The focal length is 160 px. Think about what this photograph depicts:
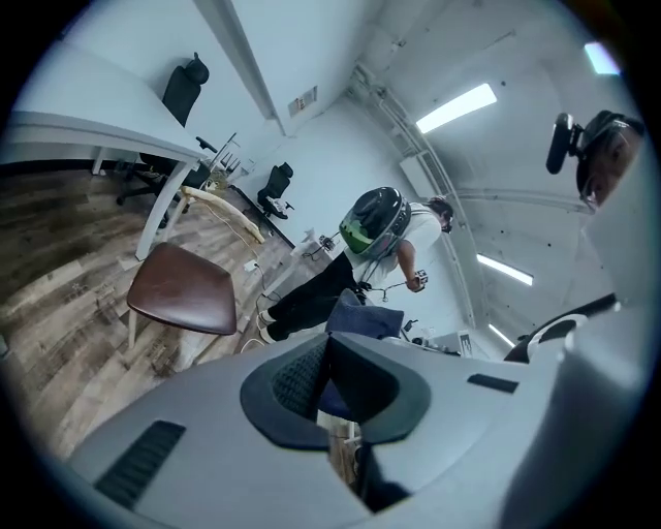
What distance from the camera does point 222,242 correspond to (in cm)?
145.0

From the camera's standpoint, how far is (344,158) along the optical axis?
107.68 inches

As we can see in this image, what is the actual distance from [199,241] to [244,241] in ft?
2.255

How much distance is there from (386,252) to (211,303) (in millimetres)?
907

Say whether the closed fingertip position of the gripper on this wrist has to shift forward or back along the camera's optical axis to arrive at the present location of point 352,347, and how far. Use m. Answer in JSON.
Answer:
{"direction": "back", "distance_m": 0.028}

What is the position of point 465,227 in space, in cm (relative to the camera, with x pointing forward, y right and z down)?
(266.7, 293.8, -68.8)

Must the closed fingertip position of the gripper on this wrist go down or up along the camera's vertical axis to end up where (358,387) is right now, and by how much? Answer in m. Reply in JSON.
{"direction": "down", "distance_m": 0.020}

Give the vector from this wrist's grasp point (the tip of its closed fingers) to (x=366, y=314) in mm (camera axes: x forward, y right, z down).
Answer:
(46, 32, 4)

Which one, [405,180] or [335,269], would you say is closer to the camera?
[335,269]

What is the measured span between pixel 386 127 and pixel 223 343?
4050mm

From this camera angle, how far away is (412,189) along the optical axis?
9.790ft

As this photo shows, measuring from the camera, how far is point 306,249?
4.363 feet

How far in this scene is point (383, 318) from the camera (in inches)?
6.42

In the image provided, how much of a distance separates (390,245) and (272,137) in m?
2.880

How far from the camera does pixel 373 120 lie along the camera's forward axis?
249.0 cm

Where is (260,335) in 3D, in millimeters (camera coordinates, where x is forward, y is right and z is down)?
(1086, -517, 583)

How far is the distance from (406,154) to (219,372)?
385.5 centimetres

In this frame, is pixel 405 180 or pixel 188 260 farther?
pixel 405 180

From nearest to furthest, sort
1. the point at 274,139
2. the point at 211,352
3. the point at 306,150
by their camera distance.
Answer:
the point at 211,352, the point at 274,139, the point at 306,150

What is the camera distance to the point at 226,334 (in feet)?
1.570

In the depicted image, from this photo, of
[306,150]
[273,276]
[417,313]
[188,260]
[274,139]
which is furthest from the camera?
[417,313]

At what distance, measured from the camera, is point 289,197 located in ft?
9.515

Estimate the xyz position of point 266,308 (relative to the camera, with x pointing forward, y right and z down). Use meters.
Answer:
(1.374, -0.568, 0.454)

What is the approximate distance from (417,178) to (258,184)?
3119mm

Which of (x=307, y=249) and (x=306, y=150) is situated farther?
(x=306, y=150)

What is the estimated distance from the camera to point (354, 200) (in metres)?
2.999

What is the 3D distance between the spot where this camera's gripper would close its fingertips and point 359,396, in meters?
0.047
